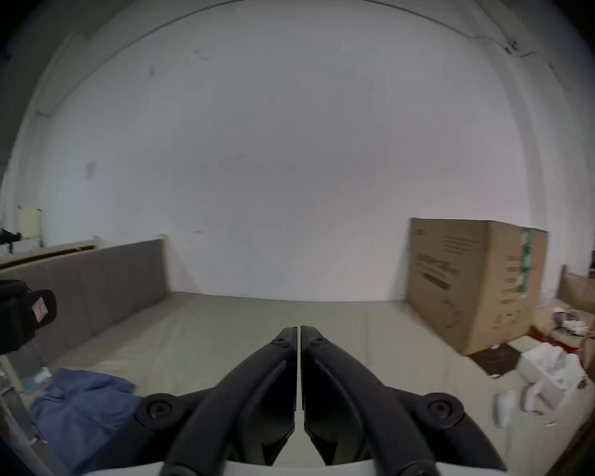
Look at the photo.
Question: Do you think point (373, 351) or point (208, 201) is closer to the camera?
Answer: point (373, 351)

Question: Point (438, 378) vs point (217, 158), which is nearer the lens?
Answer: point (438, 378)

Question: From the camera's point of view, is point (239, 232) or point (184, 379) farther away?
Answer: point (239, 232)

